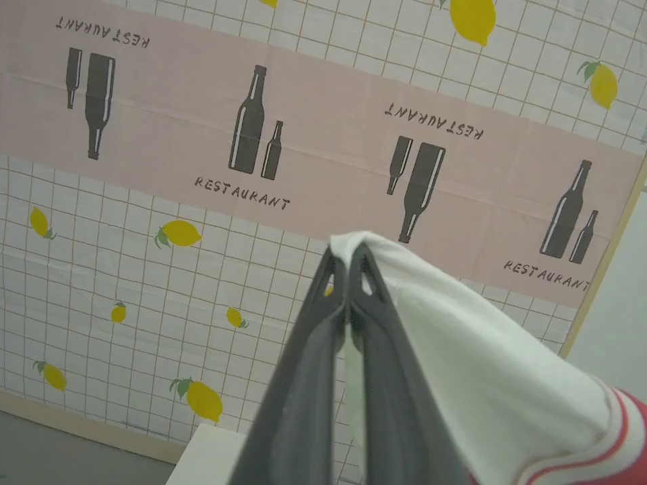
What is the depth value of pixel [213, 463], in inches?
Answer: About 25.5 inches.
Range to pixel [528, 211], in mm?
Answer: About 576 millimeters.
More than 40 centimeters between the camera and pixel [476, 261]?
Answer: Yes.
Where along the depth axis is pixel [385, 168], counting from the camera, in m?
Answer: About 0.568 meters.
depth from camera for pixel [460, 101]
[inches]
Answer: About 21.2 inches.
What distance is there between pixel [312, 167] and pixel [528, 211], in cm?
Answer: About 39.7 centimeters.
